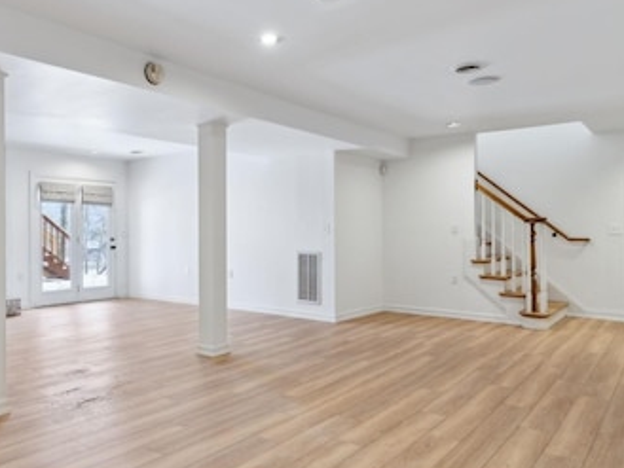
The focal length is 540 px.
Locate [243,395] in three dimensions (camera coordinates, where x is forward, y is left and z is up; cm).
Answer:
(389, 52, -117)

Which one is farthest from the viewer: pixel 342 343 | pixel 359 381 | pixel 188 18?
pixel 342 343

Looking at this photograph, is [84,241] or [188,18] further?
[84,241]

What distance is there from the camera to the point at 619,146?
24.8ft

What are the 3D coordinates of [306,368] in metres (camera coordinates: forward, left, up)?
(4.70, 0.08, -1.16)

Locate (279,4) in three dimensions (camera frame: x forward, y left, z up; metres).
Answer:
(3.10, 0.20, 1.34)

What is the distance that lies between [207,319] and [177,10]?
292 centimetres

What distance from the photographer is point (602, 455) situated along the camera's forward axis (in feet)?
10.4

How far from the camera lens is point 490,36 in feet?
12.7

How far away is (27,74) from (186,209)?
541 centimetres

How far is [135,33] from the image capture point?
3395mm

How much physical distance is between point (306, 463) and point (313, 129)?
12.5 feet

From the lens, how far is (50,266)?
815 cm

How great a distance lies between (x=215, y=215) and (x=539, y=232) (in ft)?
15.7

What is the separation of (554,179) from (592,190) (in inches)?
18.5

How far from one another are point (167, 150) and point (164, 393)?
5.45 meters

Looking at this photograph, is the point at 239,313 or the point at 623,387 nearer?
the point at 623,387

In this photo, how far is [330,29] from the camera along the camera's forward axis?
3.54 metres

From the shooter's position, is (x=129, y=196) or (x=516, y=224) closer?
(x=516, y=224)

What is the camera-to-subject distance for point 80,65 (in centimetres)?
334

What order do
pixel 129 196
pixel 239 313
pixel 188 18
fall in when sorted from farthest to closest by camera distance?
pixel 129 196
pixel 239 313
pixel 188 18

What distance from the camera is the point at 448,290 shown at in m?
7.85

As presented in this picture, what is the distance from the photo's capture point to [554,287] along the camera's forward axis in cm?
797
